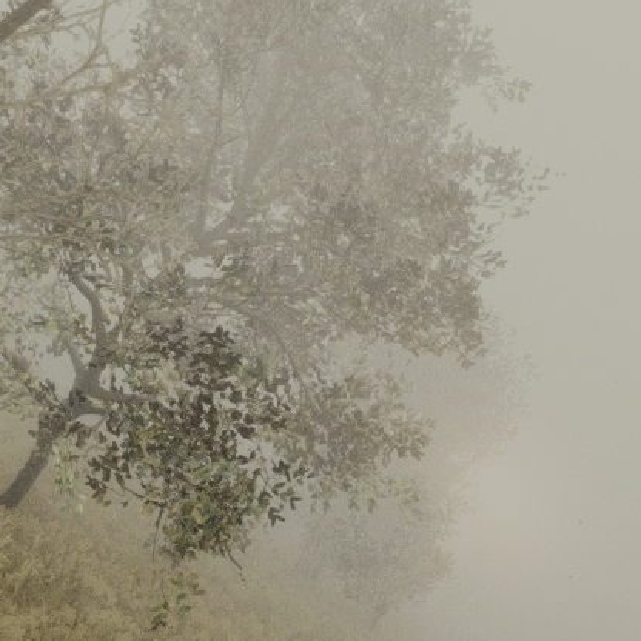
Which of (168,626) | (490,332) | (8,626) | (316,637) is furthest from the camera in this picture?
(490,332)

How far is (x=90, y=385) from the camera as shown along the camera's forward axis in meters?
10.7

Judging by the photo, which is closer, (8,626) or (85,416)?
(8,626)

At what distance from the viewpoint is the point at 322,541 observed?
23.6 meters

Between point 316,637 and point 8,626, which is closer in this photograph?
point 8,626

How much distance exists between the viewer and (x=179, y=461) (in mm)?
6789

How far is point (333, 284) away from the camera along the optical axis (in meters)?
10.5

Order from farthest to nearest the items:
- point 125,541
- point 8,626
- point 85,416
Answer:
point 85,416 > point 125,541 > point 8,626

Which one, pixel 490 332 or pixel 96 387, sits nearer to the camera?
pixel 96 387

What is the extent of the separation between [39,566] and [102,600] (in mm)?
1517

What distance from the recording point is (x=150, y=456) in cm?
671

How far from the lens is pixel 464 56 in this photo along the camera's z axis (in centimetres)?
1157

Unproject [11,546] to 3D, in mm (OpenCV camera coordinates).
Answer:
(-5688, 4162, 8711)

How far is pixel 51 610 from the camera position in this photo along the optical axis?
7.44 meters

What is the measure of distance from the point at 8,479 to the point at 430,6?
51.1 feet

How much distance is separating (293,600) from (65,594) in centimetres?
1089

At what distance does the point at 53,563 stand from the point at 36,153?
7340 mm

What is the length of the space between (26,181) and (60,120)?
124 centimetres

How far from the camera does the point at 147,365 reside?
7.31 meters

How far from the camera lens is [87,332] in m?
7.00

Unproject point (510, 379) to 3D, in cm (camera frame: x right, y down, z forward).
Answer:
(1002, 318, 2654)

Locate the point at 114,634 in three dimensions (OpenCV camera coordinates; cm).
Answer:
(-359, 548, 831)

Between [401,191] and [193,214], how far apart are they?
8.03 meters
